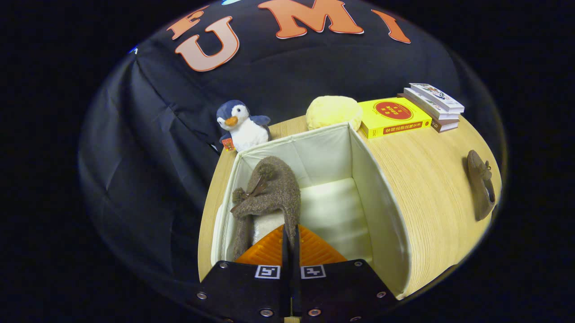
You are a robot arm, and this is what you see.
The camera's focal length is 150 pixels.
1. Would you say the toy penguin near <242, 125> is behind the cream fabric storage box near <382, 215>, depth-wise, from the camera's view? Return JSON.
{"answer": true}
2. In three-dimensional space, how far apart are the round yellow cushion near <333, 111> and the yellow book near <393, 117>, in cm? A rough figure will do. Return JSON.
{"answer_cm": 21}
3. Please report the distance between the lens and the yellow book near <393, 117>. Use cm. A rough figure will do. Return JSON.
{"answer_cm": 35}
4. For this image, determine the depth of the round yellow cushion near <333, 111>. Use cm. A rough figure will do. Return JSON.
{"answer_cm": 33}
5. Is the point at <407, 102> less than 16 cm out from the lens? Return JSON.
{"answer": false}
6. Need the farther of the point at <369, 112> and the open storage box near <382, 198> from the camera. Return JSON.
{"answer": "point at <369, 112>"}
